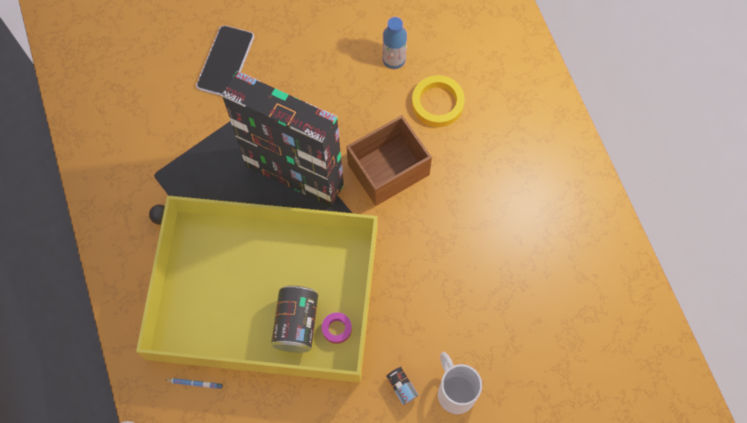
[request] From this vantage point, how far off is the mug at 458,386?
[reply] 1.67 m
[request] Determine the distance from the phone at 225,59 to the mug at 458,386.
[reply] 0.82 m
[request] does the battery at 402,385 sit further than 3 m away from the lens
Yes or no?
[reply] no
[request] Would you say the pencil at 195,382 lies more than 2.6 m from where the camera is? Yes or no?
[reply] no
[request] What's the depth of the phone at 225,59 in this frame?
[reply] 1.90 m
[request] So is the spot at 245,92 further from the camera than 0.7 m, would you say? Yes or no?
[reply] yes
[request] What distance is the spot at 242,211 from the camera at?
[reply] 1.75 m
